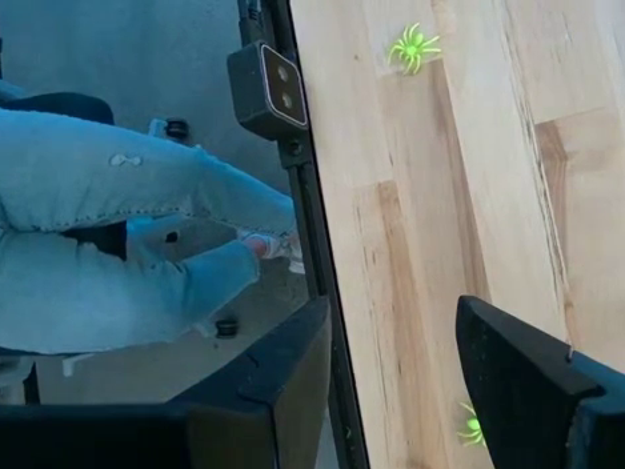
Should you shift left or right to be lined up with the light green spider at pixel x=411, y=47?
Right.
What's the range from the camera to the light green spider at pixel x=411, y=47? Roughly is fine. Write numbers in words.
Twenty-eight centimetres.
